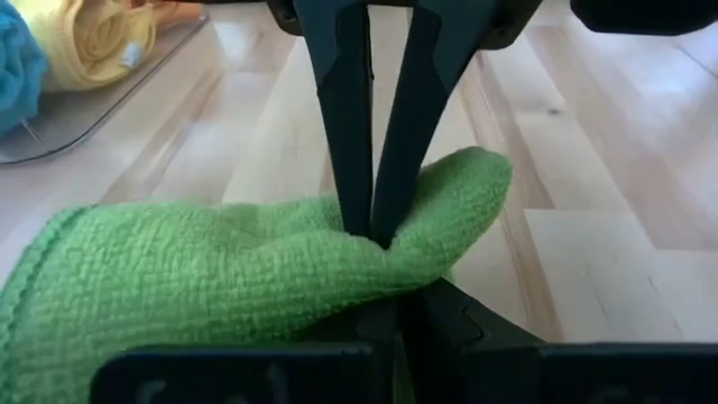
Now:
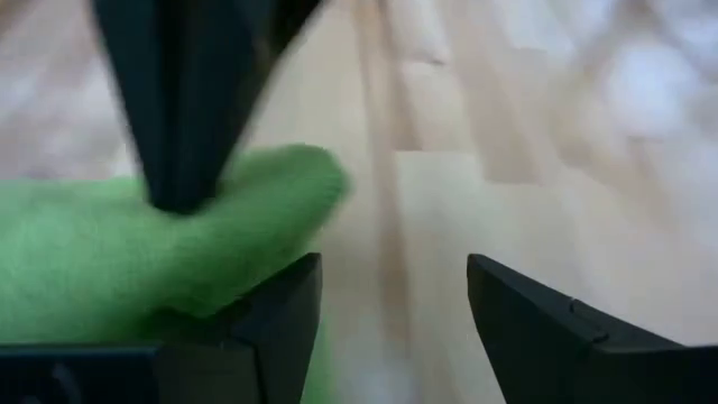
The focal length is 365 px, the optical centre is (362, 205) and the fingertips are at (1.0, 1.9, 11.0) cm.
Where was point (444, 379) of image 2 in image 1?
out of view
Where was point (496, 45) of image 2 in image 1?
[618, 91]
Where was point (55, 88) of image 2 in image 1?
[166, 142]
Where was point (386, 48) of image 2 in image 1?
[492, 99]
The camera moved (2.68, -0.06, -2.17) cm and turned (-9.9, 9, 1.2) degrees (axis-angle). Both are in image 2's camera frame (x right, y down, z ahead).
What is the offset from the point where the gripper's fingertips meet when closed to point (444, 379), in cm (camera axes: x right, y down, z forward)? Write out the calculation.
In image 1: out of view, so can't triangulate
Estimated depth ≈ 12.7 cm
Right of the camera = (x − centre x) × depth / focal length = (444 − 362) × 12.7 / 365 = 2.9 cm
Down from the camera = (y − centre y) × depth / focal length = (379 − 205) × 12.7 / 365 = 6.1 cm
Offset = (right, down, depth) − fingertips = (2.9, 6.1, 12.7) − (1.0, 1.9, 11.0) = (1.9, 4.2, 1.7) cm
If I closed now, would that point be between the fingertips? no
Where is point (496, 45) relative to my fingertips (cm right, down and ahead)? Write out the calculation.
In image 1: (618, 91)
Lens distortion: small
Without the rotation = (618, 91) rotated by (9.9, -9, -1.2) degrees = (551, 27)
Shift in x = 551 − 496 = 55 px
Pixels from centre = 551 − 362 = 189 px
Depth = (focal length × move right − pixels from centre × move ahead) / shift = (365 × 2.68 − 189 × (-2.17)) / 55 = (978.2 − (-410.13)) / 55 = 1388.33 / 55 = 25.2 cm
Right of the camera ≈ 9.4 cm
Down from the camera ≈ -11.2 cm
Offset = (right, down, depth) − fingertips = (9.4, -11.2, 25.2) − (1.0, 1.9, 11.0) = (8.4, -13.1, 14.2) cm
If I closed now, would that point be between the fingertips? no
